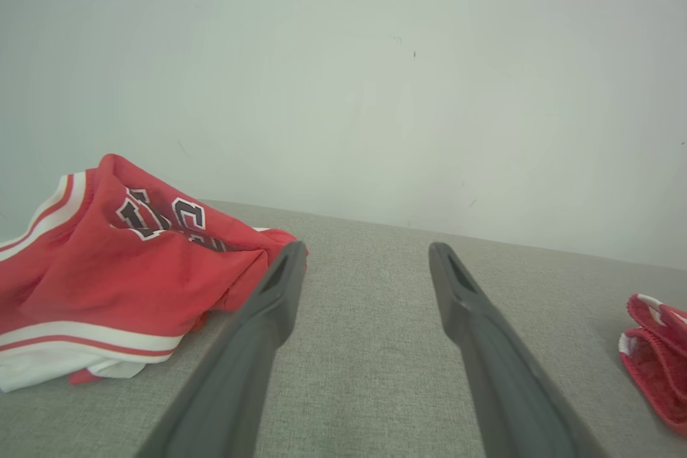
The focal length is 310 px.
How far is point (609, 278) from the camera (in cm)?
42.0
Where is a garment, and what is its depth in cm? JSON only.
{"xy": [79, 299], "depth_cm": 17.5}
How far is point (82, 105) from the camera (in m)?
0.546
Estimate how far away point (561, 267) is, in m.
0.426
